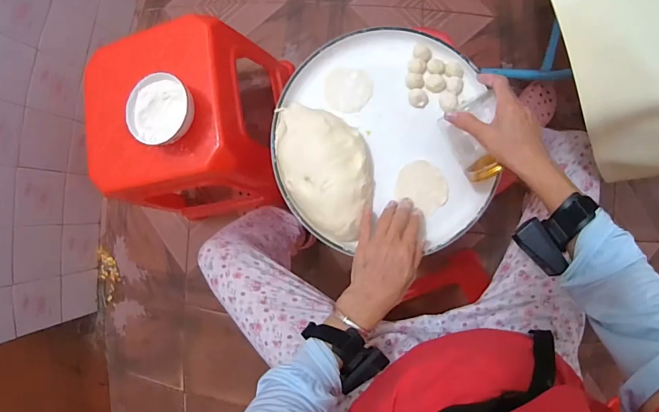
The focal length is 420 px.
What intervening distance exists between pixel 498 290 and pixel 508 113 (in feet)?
0.835

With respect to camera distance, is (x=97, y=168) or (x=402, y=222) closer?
(x=402, y=222)

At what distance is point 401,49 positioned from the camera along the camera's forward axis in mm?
574

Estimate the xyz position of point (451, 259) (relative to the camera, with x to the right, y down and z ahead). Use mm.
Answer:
(310, 138, 1021)

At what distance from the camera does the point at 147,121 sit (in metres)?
0.587

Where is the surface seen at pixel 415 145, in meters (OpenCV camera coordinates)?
(0.123, -0.086, 0.582)

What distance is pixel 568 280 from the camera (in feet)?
1.238

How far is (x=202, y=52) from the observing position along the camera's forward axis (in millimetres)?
635

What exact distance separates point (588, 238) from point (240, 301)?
467mm

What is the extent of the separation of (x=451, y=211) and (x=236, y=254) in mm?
325

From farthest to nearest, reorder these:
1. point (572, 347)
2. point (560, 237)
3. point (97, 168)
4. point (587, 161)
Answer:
point (97, 168) → point (587, 161) → point (572, 347) → point (560, 237)

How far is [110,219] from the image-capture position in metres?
1.157

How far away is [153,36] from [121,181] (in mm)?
261

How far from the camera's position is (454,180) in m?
0.572

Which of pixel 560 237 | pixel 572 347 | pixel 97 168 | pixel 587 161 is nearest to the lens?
pixel 560 237

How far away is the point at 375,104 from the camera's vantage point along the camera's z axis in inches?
23.09

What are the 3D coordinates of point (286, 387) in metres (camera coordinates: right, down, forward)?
(-0.043, 0.188, 0.399)

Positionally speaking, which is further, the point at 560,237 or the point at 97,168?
the point at 97,168

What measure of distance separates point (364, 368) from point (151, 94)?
503mm

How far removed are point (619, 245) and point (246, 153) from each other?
593 millimetres

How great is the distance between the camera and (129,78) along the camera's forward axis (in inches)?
25.47

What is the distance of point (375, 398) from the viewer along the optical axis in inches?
17.64

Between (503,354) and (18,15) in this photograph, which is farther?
(18,15)
